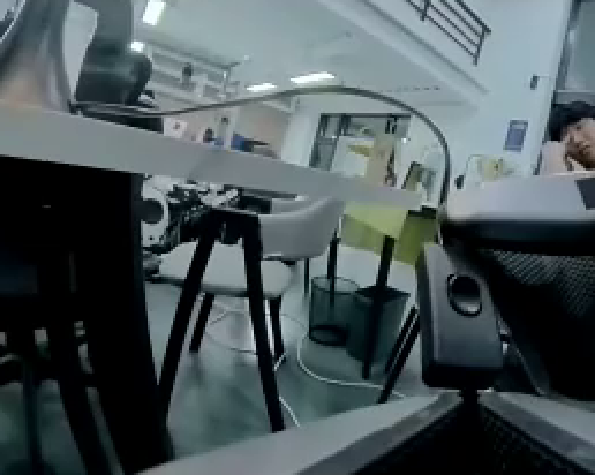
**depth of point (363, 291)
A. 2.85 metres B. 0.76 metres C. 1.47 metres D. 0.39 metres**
C

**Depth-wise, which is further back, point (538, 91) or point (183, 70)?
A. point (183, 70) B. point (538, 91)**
B

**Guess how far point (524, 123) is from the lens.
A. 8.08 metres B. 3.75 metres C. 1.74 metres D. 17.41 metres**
B

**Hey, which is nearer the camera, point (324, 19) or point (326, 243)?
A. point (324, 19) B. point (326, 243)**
B

